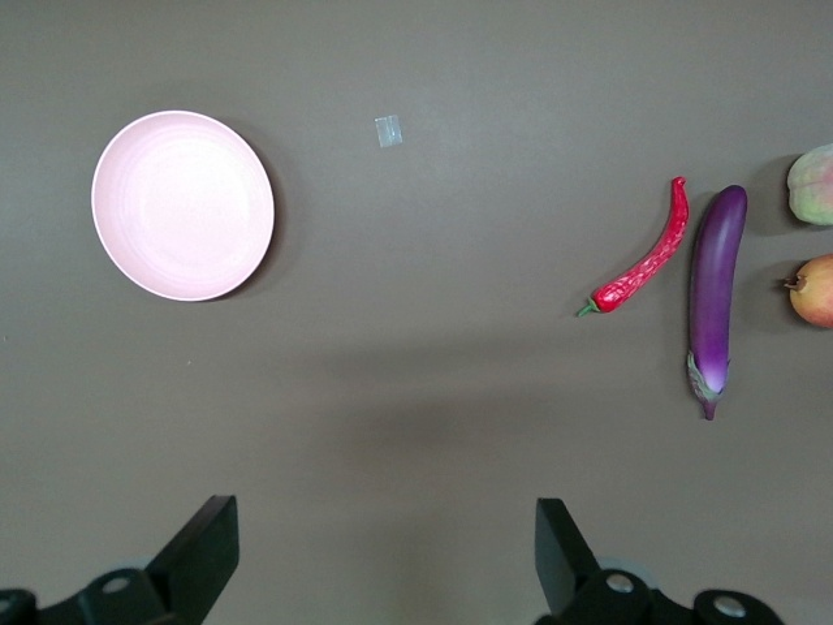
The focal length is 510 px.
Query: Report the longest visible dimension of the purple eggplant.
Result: Approx. 22.5 cm.
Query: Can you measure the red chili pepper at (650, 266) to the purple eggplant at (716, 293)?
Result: Approx. 7.0 cm.
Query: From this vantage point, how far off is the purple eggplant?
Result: Approx. 51.0 cm.
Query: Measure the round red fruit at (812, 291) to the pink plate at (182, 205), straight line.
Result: Approx. 66.2 cm.
